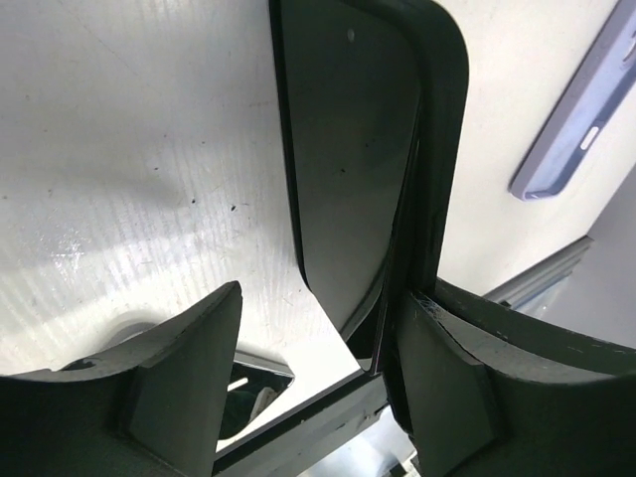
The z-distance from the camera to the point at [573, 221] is 47 centimetres.
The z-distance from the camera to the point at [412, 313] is 12 centimetres.
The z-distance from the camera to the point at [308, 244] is 18 centimetres.
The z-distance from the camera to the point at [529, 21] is 20 centimetres.
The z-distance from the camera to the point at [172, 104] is 12 centimetres.
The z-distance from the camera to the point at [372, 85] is 9 centimetres.
